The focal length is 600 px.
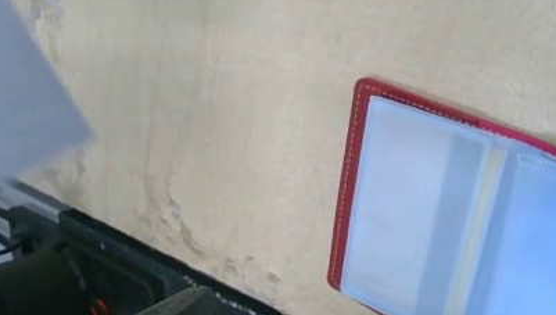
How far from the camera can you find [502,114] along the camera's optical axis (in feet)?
0.690

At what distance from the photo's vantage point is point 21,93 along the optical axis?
21.4cm

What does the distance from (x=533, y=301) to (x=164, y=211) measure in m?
0.245

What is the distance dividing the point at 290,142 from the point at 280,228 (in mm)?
48

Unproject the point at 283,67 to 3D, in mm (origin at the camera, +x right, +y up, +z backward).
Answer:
(4, 41, -287)

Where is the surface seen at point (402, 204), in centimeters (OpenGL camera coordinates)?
(5.1, -1.9, -24.1)

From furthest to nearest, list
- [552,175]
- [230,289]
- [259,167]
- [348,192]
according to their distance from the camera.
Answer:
[230,289] > [259,167] > [348,192] > [552,175]

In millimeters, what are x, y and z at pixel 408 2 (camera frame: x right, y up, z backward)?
(50, 60, -231)

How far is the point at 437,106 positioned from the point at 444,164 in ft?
0.076

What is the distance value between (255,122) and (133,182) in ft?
0.427

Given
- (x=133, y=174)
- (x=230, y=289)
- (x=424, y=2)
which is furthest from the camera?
(x=133, y=174)

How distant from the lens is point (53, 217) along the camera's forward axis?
0.491 metres

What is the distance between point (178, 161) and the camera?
0.365 m

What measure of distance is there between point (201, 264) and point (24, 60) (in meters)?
0.190

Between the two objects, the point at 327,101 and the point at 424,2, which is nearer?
the point at 424,2

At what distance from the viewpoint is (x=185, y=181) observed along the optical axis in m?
0.365

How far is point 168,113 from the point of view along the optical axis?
1.186 ft

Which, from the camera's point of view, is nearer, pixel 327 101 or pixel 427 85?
pixel 427 85

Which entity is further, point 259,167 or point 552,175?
point 259,167

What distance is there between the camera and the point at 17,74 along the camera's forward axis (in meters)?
0.211

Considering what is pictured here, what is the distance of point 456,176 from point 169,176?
0.201 m

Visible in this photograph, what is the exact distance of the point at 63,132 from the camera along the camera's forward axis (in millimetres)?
227

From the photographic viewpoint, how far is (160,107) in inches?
14.41
